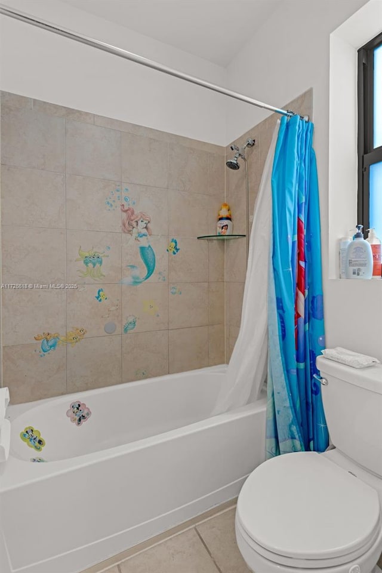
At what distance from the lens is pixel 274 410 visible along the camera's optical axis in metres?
1.54

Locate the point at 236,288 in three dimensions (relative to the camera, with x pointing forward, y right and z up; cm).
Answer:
(222, 33, -2)

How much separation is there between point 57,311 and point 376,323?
64.6 inches

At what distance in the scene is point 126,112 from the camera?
1944 mm

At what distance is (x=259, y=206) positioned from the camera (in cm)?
159

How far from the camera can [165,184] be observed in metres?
2.08

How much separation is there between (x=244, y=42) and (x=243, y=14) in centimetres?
23

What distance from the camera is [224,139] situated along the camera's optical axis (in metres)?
2.30

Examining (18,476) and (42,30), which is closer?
(18,476)

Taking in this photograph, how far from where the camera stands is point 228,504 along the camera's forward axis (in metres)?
1.53

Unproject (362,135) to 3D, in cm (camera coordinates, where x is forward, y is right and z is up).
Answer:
(156, 87, 77)

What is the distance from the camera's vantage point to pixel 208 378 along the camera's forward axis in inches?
85.4

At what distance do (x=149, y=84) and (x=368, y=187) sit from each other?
4.93 ft

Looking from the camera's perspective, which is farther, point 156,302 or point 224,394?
point 156,302

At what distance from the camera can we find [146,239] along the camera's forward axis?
203 centimetres

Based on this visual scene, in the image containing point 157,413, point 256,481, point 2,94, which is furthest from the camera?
point 157,413

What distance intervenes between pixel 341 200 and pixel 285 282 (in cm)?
51

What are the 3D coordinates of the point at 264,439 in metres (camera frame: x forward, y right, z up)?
(1.59, 0.38, -0.79)

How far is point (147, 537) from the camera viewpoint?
1.33m

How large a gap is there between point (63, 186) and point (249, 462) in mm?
1815

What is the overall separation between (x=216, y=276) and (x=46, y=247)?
1.18 m

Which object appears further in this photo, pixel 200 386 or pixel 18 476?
pixel 200 386

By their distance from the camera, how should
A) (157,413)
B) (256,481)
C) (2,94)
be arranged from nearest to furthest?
1. (256,481)
2. (2,94)
3. (157,413)
